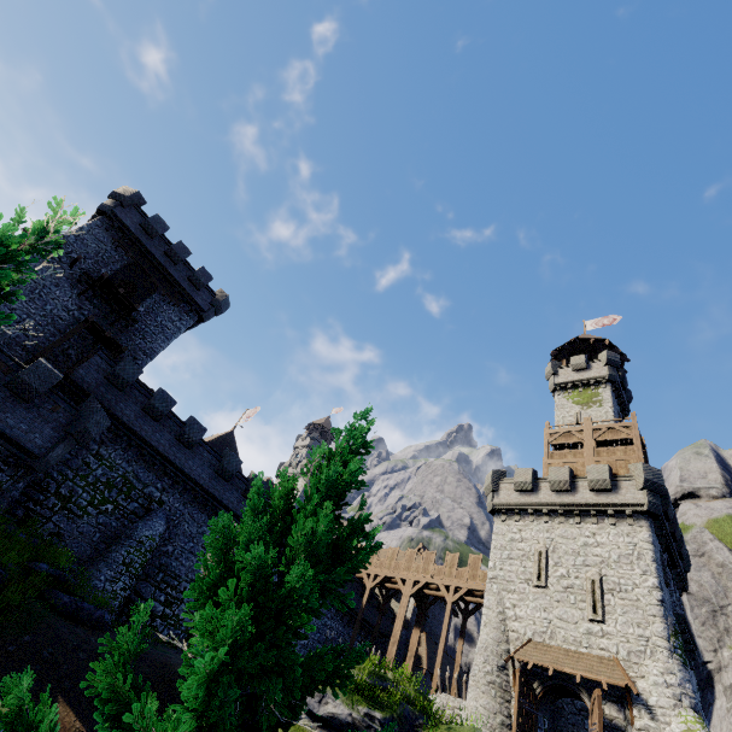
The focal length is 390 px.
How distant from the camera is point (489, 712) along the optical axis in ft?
68.0

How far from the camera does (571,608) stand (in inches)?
887

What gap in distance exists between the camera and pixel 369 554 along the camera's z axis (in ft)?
20.3

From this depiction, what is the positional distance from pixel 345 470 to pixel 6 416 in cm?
2039

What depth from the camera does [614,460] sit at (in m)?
27.7

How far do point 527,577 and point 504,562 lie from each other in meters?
1.76

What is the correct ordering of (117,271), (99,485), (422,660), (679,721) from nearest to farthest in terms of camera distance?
(679,721) → (99,485) → (117,271) → (422,660)

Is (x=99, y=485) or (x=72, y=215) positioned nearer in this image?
(x=72, y=215)

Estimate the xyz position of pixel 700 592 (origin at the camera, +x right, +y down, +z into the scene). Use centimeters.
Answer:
(3814, 2585, 4409)

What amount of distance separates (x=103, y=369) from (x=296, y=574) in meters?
25.8

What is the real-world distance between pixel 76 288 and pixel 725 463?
102m

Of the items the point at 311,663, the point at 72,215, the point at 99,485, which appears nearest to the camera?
the point at 311,663

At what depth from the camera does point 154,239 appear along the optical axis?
3080 cm

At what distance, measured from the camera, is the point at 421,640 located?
40114mm

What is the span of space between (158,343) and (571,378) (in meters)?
37.9

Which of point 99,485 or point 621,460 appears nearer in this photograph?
point 99,485

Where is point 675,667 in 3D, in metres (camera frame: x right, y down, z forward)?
(14.90, 14.47, 18.62)

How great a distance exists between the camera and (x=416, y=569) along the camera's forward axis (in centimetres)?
3322

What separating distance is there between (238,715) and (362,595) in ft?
121

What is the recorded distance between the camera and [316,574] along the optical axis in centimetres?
524

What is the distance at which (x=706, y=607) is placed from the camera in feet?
141

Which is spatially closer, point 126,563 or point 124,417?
point 126,563

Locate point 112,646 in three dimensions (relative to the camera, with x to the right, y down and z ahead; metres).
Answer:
(-3.27, 3.63, 5.06)
